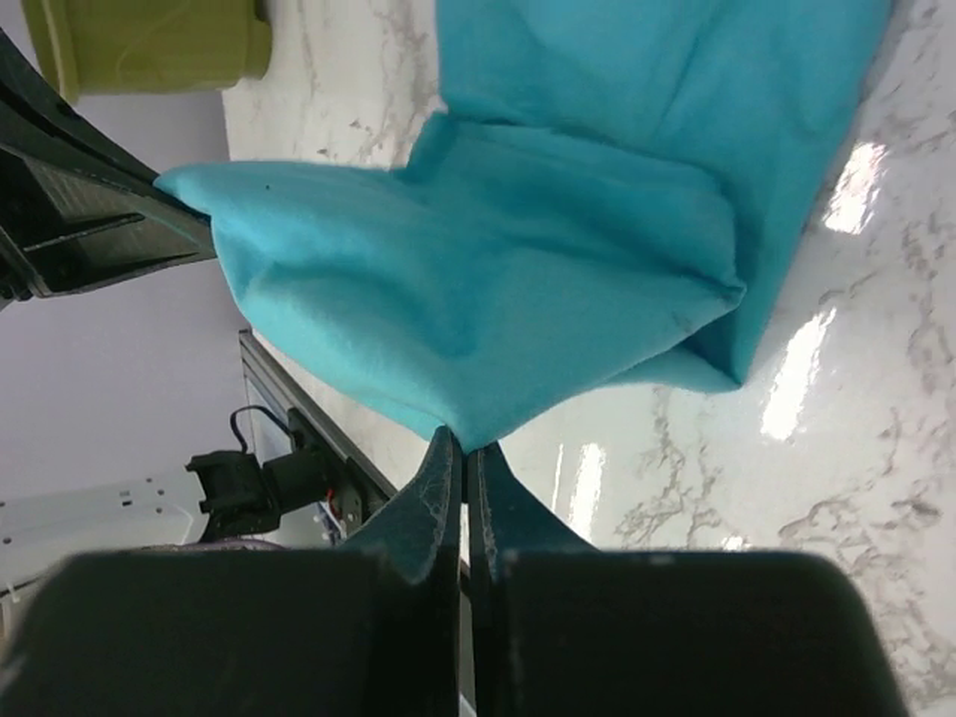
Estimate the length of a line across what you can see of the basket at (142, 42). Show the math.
True size ~ 19.9 cm
Edges: (36, 51), (271, 51)
Apparent size = 271 - 36 = 235 px
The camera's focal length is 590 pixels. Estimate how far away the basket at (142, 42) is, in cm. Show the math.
Distance = focal length * true size / apparent size = 590 * 19.9 / 235 = 50.0 cm
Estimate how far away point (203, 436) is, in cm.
91.2
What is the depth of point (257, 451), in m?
0.943
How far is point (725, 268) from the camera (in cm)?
20.8
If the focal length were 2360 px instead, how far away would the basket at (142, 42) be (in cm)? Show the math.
Distance = focal length * true size / apparent size = 2360 * 19.9 / 235 = 199.8 cm
